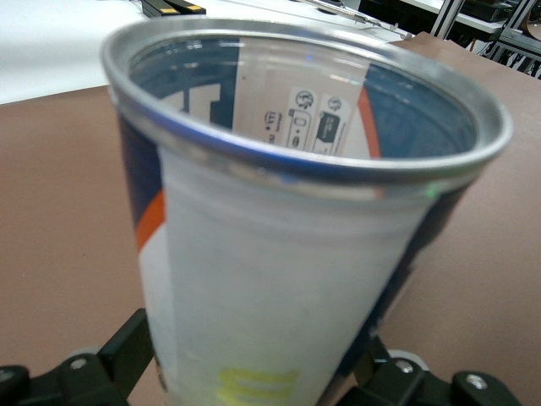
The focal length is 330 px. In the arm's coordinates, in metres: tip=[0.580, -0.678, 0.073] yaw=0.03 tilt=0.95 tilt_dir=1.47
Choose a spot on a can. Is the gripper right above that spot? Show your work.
Can: pixel (299, 156)
Where the gripper would land: (238, 384)
Gap right in the image ≈ -0.006 m (as if seen from straight overhead; perspective puts the point's pixel right of the landing spot)
Gap up in the image ≈ -0.030 m (as if seen from straight overhead; perspective puts the point's pixel above the landing spot)
Image right, in the arm's axes = (cos(yaw), sin(yaw)) = (cos(0.03), sin(0.03)) = (1.000, 0.030)
Image up, in the arm's axes = (-sin(yaw), cos(yaw)) = (-0.030, 1.000)
Move = gap right · image right + gap up · image up = -0.006 · (1.000, 0.030) + (-0.030) · (-0.030, 1.000) = (-0.005, -0.030) m
Goal = tip + move = (0.580, -0.678) + (-0.005, -0.030) = (0.575, -0.708) m
Distance to move = √((-0.005)² + (-0.030)²) = 0.030 m
Lined up (within 0.02 m)? 0.030 ≥ 0.02, so no
